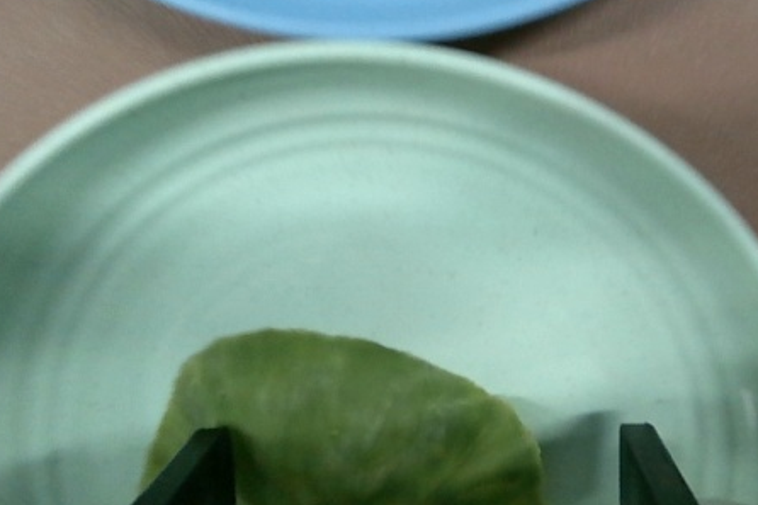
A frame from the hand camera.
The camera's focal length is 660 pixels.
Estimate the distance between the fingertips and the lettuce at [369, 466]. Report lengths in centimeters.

About 2.9 centimeters from the lettuce at [369, 466].

